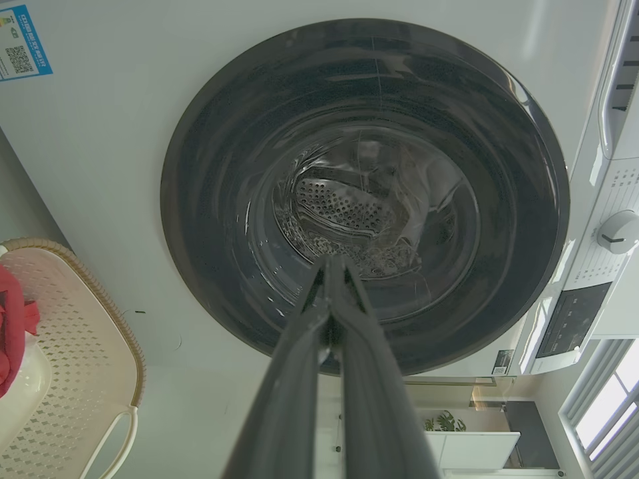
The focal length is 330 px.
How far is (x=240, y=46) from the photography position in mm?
326

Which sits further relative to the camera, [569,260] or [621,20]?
[569,260]

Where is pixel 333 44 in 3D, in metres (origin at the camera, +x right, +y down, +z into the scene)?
(0.013, -0.179, 0.302)

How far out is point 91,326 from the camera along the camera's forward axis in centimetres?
42.4

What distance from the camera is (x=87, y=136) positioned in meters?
0.389

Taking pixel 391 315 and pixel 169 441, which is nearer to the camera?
pixel 391 315

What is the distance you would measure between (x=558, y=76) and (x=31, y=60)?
548 mm

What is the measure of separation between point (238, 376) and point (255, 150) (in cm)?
41.6

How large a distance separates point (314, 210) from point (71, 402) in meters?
0.459

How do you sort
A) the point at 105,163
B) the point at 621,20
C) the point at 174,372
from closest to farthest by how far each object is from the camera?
the point at 621,20 → the point at 105,163 → the point at 174,372

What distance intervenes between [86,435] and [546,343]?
730 mm

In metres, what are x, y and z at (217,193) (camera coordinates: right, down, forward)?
(-0.119, -0.053, 0.386)

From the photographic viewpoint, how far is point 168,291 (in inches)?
19.40

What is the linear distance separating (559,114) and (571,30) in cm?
7.5

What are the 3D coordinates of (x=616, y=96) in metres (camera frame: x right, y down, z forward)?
(0.318, -0.155, 0.331)

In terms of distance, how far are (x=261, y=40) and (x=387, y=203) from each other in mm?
231

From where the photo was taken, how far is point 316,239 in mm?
467

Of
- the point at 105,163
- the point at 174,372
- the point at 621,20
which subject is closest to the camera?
the point at 621,20

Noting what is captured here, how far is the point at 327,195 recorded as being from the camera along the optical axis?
0.430 metres

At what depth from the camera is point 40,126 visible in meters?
0.389

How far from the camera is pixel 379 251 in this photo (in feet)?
1.523

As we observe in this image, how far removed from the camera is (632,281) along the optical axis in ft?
1.533
